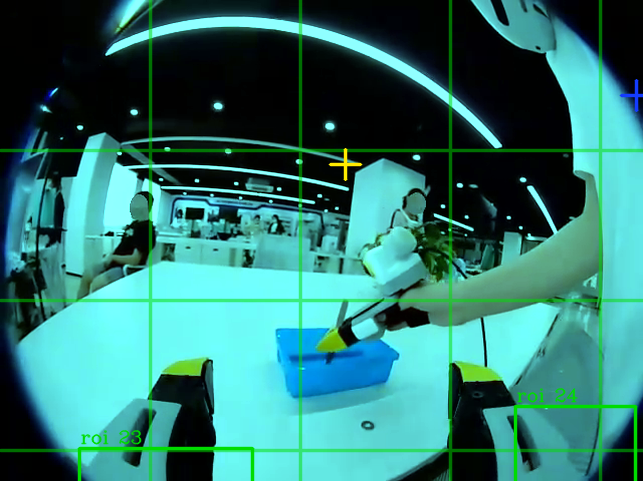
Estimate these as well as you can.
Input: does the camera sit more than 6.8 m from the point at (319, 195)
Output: Nope.
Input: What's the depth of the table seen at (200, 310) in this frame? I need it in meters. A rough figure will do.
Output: Maybe 0.4 m.
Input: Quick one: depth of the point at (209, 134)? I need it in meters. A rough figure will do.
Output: The camera is 2.7 m from the point at (209, 134).
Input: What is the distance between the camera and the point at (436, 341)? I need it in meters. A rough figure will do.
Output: Close to 0.4 m.
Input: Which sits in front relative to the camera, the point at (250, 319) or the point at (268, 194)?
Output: That's the point at (250, 319).
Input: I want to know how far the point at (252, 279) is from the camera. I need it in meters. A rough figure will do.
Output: Close to 0.9 m.
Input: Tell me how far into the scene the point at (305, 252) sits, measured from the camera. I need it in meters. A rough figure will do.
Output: The point at (305, 252) sits about 1.9 m away.
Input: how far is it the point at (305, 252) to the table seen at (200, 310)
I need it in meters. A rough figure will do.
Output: Roughly 1.5 m.
